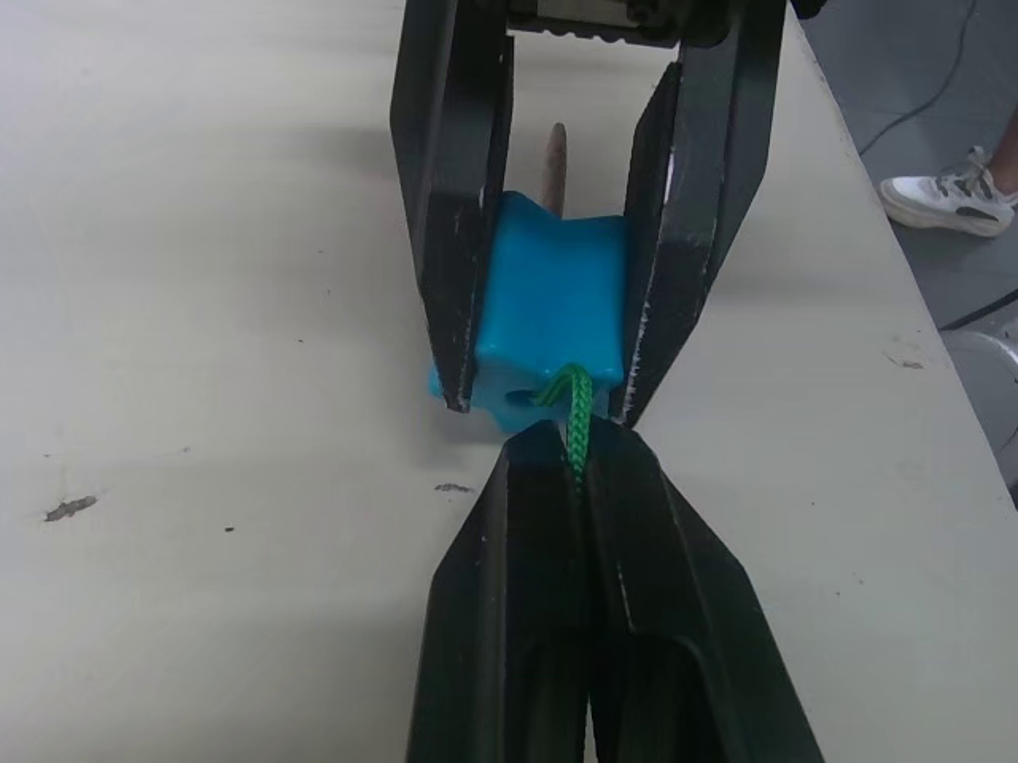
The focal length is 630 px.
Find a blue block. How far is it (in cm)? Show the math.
Location: (552, 298)
Opposite edges: (484, 309), (620, 322)
Apparent span = √((620 - 484)² + (322 - 309)²) = 137 px
True span ≈ 2.0 cm
Distance = focal length · true span / apparent span = 630 · 2.0 / 137 = 9.2 cm
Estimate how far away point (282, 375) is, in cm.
11.5
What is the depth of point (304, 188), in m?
0.14
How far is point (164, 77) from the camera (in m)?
0.16
